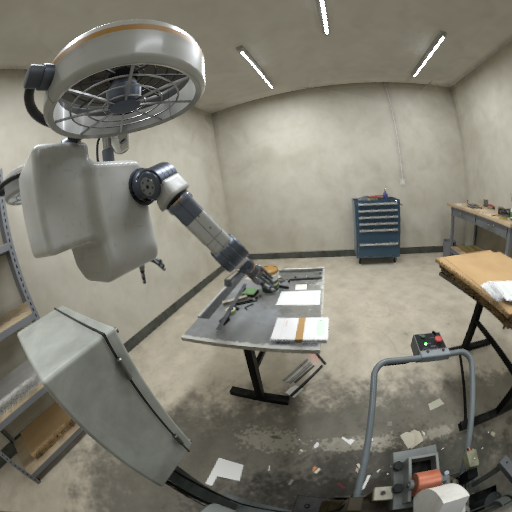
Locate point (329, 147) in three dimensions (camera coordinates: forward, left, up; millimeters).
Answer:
(3012, -1153, 1702)

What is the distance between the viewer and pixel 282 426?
101.7 centimetres

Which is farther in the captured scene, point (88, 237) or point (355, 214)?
point (355, 214)

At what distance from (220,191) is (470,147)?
442.2cm

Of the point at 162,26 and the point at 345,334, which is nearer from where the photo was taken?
the point at 162,26

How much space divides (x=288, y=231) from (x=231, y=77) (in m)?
2.611

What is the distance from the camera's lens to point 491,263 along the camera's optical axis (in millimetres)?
749

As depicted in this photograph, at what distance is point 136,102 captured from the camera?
260mm

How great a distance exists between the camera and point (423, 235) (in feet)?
9.494

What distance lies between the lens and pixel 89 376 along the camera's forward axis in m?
0.169

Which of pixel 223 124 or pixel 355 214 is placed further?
pixel 223 124

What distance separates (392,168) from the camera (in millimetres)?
2764

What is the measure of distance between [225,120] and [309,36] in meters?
2.299

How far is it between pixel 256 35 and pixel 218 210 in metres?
2.783

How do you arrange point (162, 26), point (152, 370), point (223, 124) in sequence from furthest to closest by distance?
point (223, 124)
point (152, 370)
point (162, 26)

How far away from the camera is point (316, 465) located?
726 mm

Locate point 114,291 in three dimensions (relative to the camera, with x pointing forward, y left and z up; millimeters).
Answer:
(1787, 1364, -342)

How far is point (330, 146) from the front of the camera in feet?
9.846

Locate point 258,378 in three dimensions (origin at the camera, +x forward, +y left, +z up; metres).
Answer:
(1.173, -0.015, -0.735)

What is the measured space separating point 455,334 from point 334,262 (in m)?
2.228

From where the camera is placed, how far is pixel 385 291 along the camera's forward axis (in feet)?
7.283

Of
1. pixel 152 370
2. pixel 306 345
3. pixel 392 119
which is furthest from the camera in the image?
pixel 392 119

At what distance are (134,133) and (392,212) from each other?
3437mm
